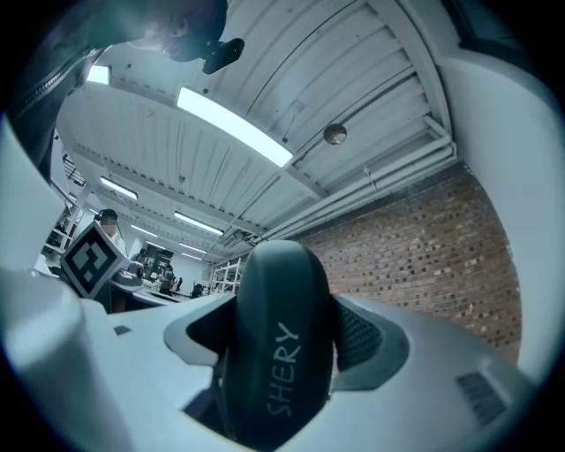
Q: distance between the spot at pixel (328, 258) and the spot at pixel (291, 138) (feet)?
=> 5.3
So how far away from us is the spot at pixel (328, 258) in this picture (feet)?
=> 6.0
I want to know how far the spot at pixel (291, 138) is from the camera. [feet]
=> 4.3
Need to know if the spot at pixel (229, 112) is further from the camera than the spot at pixel (386, 274). (Y/N)
=> N
Would the spot at pixel (355, 249) be more than 7 feet from the camera in this shot? (Y/N)
=> N
Depth estimate for the spot at pixel (371, 277), please. [feet]
=> 4.2
